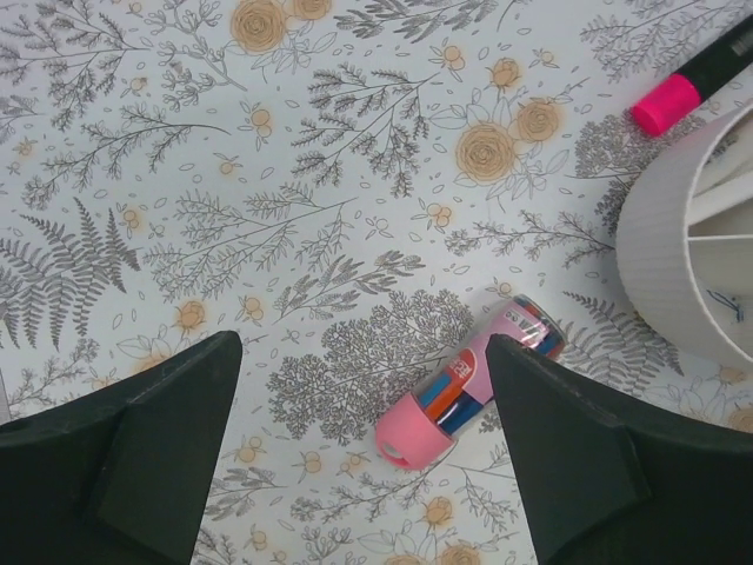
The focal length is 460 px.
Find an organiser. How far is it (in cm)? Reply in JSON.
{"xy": [682, 271], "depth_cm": 21.8}
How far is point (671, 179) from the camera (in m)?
0.231
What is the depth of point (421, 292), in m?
0.317
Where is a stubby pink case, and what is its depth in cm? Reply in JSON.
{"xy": [465, 383], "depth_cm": 27.6}
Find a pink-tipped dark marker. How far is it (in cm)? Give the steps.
Position in the image: (682, 88)
Endpoints: (688, 61), (713, 93)
Size in pixels = sqrt((713 - 688)^2 + (93 - 61)^2) = 41 px
Real size: about 2.6 cm
Distance = focal length * real size / size in pixels = 460 * 2.6 / 41 = 29.2 cm
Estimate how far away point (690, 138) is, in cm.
24.0
